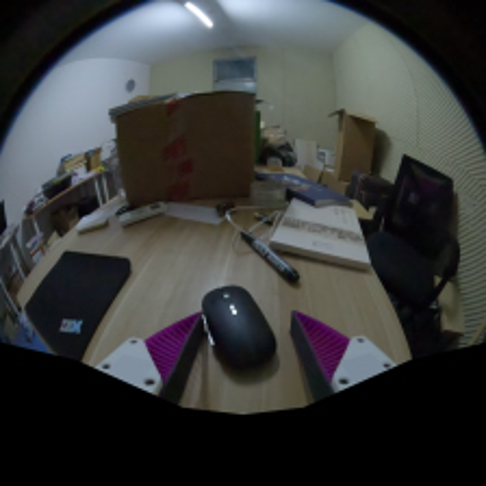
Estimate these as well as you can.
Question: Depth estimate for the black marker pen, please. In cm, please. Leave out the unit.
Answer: 24.7

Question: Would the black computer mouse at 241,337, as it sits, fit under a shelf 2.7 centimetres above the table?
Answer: No.

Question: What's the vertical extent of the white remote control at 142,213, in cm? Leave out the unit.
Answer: 1.8

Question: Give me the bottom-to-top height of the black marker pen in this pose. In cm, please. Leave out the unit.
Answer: 1.7

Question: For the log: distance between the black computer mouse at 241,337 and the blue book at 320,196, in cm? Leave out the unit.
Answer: 43.1

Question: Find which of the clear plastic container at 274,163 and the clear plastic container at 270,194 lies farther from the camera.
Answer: clear plastic container at 274,163

